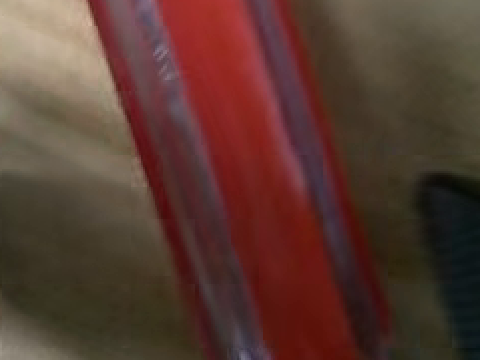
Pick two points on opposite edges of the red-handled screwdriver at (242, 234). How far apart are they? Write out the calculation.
Actual size ≈ 2.1 cm
Endpoints: (173, 257), (351, 199)
Size in the image = √((351 - 173)² + (257 - 199)²) = 187 px
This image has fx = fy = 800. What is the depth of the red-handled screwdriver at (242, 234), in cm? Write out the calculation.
Depth = focal length × actual size / size in the image = 800 × 2.1 / 187 = 9.0 cm
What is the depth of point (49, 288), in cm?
10.5
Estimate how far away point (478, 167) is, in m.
0.104
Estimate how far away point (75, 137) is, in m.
0.105
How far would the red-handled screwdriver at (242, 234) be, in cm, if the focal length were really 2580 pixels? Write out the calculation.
Depth = focal length × actual size / size in the image = 2580 × 2.1 / 187 = 29.0 cm
